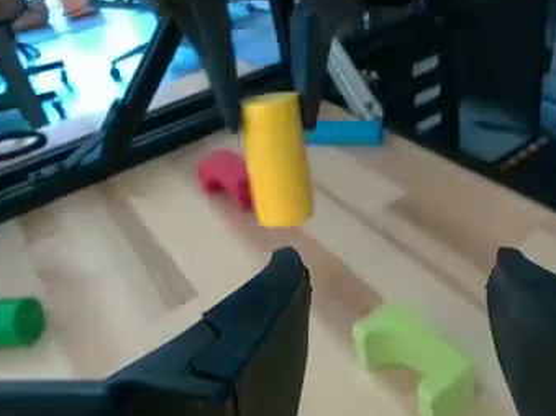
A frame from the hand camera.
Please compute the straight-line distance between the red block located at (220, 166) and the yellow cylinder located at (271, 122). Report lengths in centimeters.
approx. 21.3cm
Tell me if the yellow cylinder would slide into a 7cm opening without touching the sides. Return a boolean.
true
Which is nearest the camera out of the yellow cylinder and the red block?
the yellow cylinder
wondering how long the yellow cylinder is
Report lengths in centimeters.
approx. 6.3cm
